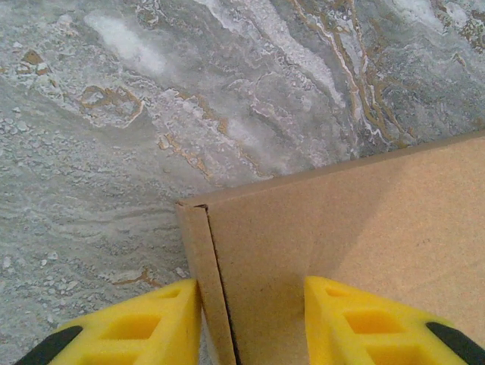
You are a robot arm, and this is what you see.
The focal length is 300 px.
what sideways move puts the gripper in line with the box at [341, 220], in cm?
Right: 3.0 cm.
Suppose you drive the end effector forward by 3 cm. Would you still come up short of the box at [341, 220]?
No.
